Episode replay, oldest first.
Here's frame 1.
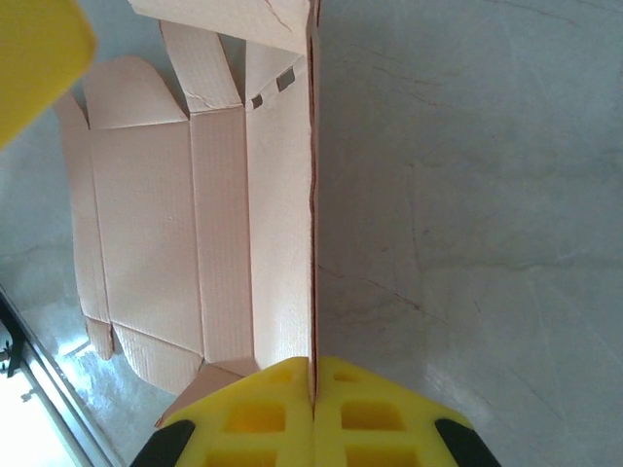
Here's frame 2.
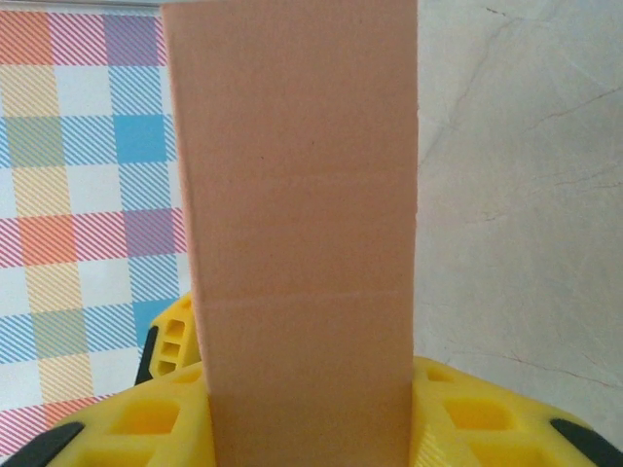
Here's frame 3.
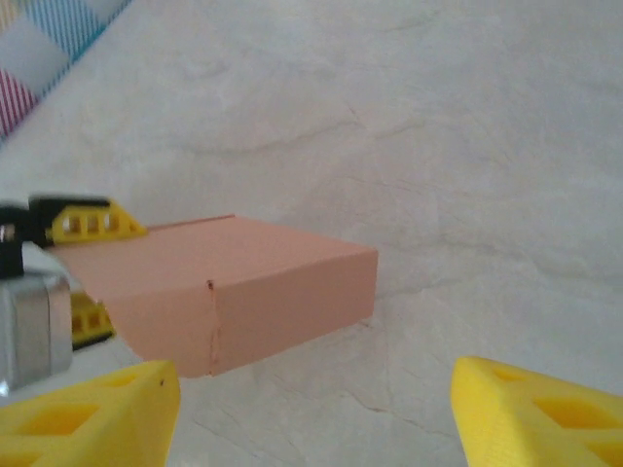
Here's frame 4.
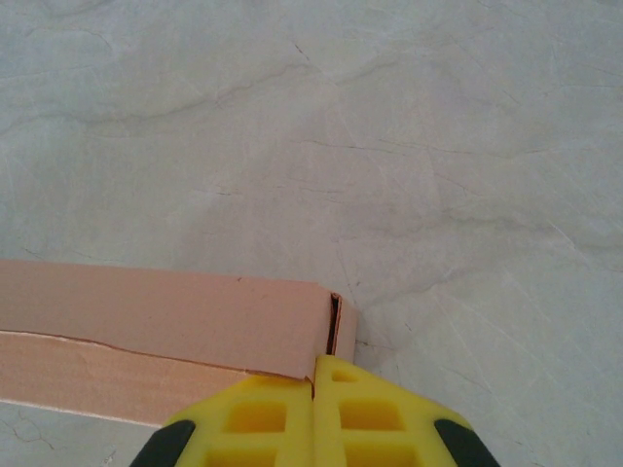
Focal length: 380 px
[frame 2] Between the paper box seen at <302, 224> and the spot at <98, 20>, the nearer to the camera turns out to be the paper box seen at <302, 224>.
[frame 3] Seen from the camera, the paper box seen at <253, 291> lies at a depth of 6.3 inches.
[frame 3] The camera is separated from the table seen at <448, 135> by 12.2 inches.
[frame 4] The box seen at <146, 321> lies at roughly 3.9 inches from the camera.
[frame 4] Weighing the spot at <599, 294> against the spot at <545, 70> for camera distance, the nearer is the spot at <599, 294>.
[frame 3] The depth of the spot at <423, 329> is 9.9 inches.
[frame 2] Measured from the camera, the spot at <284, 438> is 3.2 inches away.
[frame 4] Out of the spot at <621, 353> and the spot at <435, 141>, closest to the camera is the spot at <621, 353>.
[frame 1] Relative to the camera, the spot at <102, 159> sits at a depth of 10.2 inches.
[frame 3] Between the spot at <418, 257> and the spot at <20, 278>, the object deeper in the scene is the spot at <418, 257>.
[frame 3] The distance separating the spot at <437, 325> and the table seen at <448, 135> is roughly 6.1 inches.
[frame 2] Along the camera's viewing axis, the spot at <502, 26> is 8.0 inches out.
